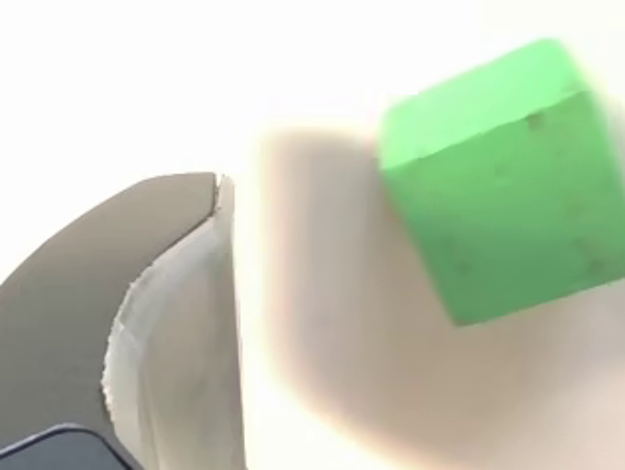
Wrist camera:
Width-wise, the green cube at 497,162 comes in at 4.0 cm.
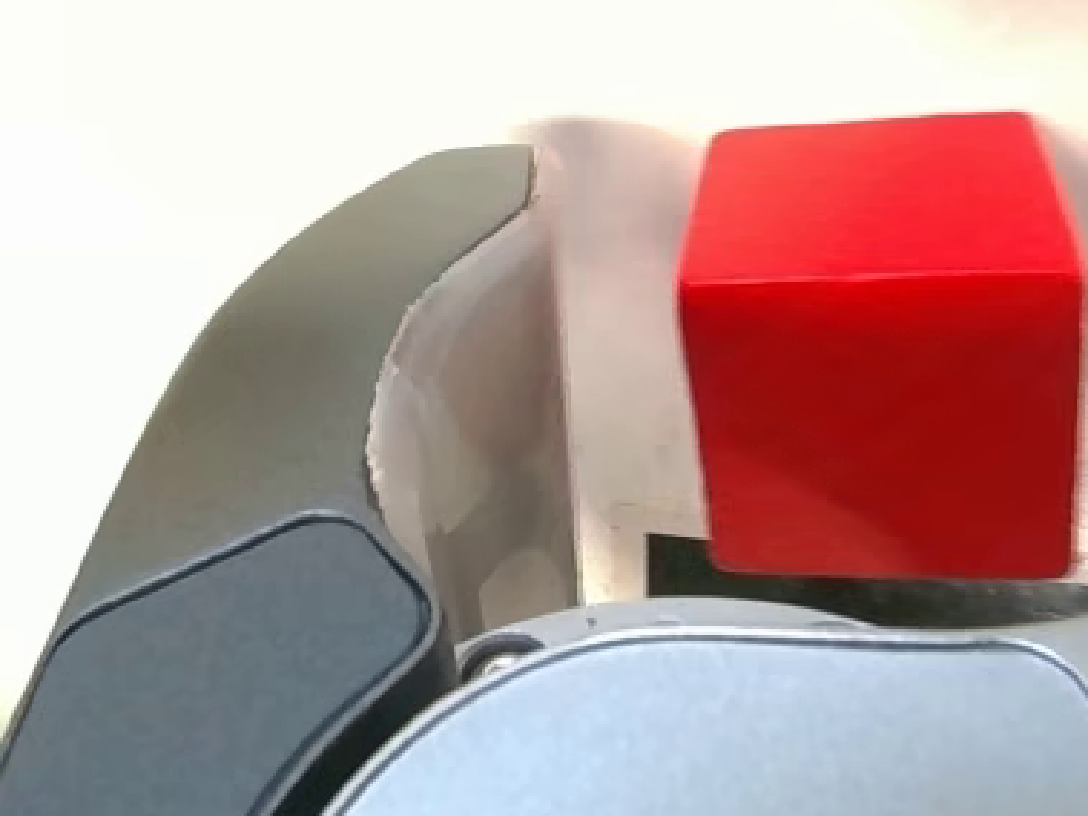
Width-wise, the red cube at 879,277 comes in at 3.9 cm.
